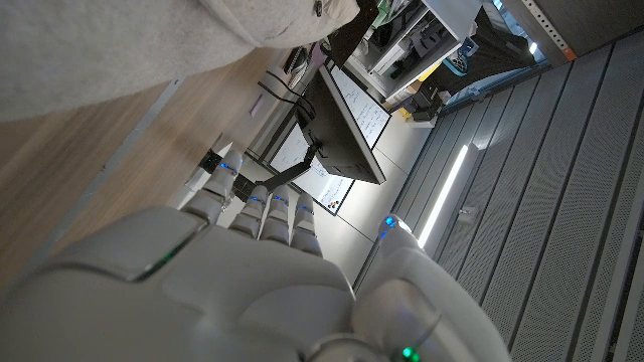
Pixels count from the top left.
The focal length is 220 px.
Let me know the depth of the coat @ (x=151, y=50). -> 14.3 cm
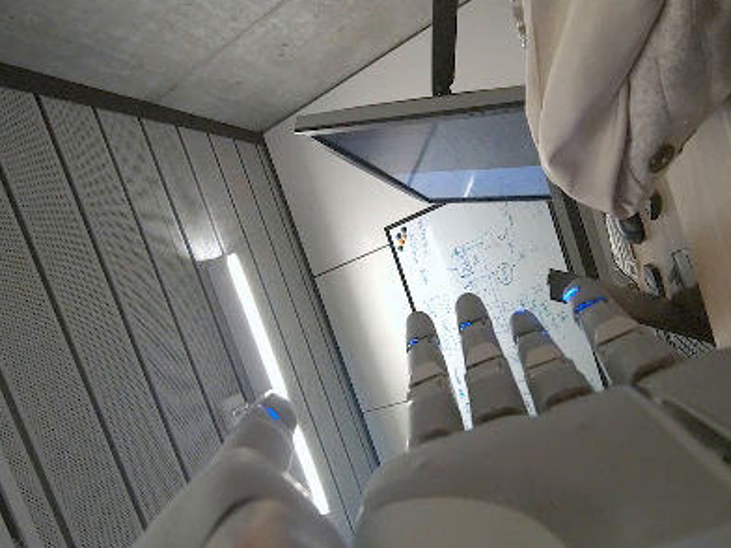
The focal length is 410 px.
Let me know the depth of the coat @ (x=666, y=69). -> 19.2 cm
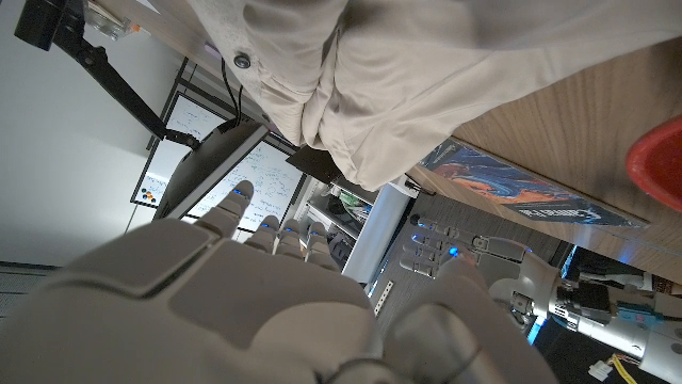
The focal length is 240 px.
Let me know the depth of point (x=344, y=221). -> 227.5 cm
